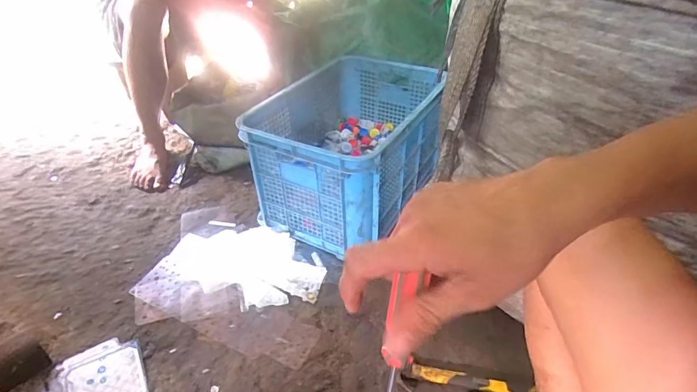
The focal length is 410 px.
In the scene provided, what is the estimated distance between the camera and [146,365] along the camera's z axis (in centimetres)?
78.4

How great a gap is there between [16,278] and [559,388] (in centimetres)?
108.8

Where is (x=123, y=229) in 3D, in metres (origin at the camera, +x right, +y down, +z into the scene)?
(-0.582, 0.085, 1.070)

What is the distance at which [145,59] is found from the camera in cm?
116.2

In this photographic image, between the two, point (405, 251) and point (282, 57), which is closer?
point (405, 251)

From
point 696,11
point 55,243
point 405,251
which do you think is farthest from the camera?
point 55,243

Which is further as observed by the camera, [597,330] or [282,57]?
[282,57]

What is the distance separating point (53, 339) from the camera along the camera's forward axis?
32.13 inches

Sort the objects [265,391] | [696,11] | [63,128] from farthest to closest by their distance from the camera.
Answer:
1. [63,128]
2. [265,391]
3. [696,11]

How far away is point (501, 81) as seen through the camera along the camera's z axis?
2.086ft

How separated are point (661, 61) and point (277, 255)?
2.659 feet

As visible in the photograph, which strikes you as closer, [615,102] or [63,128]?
[615,102]

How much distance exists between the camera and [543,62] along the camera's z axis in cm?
54.5

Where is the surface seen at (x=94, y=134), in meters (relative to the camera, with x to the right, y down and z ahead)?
(-0.900, -0.218, 1.466)

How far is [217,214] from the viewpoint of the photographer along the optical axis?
1132 millimetres

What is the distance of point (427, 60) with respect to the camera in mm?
1192

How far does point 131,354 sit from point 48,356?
15.0 centimetres

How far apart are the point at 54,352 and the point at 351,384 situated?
57.1 centimetres

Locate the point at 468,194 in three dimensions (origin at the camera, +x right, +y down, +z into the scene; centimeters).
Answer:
(7.4, -0.1, 25.5)

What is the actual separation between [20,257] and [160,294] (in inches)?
14.83

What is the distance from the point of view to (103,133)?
1.45 meters

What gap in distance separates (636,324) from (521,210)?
257mm

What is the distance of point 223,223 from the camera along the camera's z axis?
1.10 m
